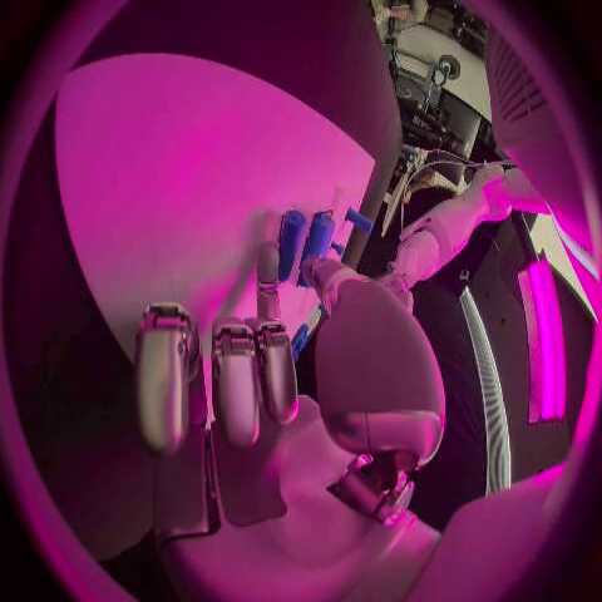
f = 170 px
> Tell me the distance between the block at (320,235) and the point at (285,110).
Roughly 8.4 centimeters
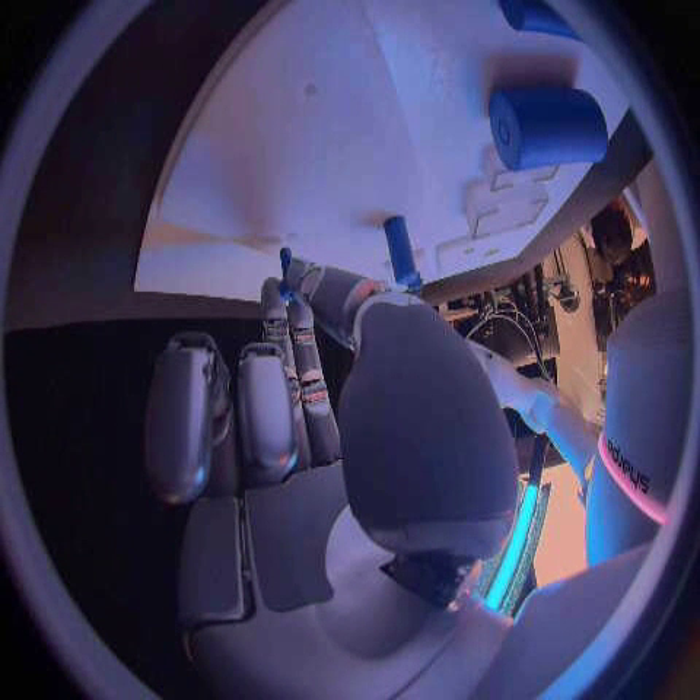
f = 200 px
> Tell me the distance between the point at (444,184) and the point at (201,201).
Roughly 15.8 centimeters
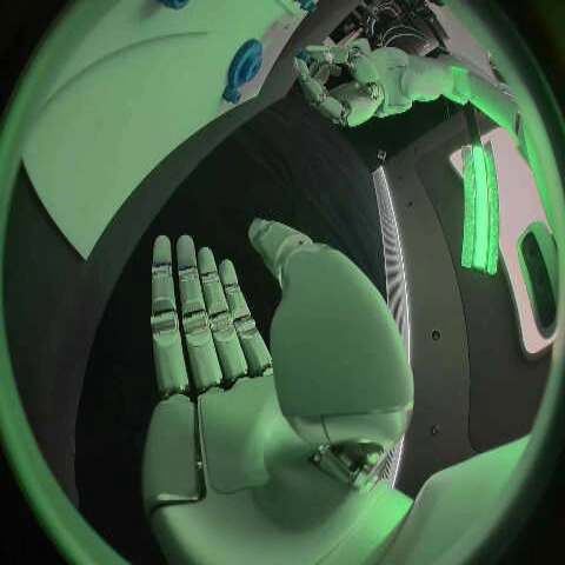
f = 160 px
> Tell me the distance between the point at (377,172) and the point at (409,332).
Roughly 237.6 centimeters
